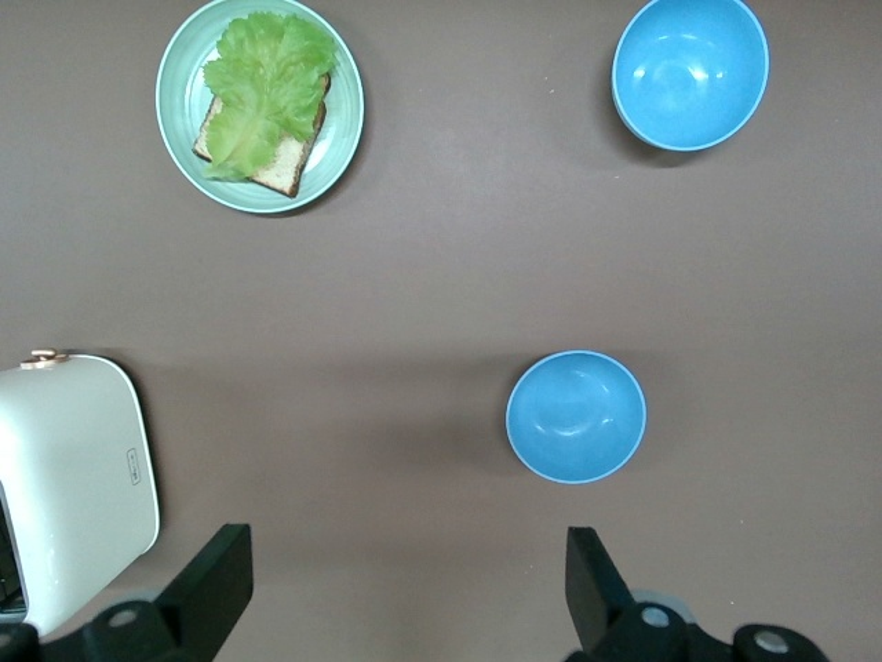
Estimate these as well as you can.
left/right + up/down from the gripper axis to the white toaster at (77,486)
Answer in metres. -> Shift 0.315 metres left and 0.096 metres down.
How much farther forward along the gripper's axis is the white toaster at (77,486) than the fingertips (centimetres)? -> Still 29.6 centimetres.
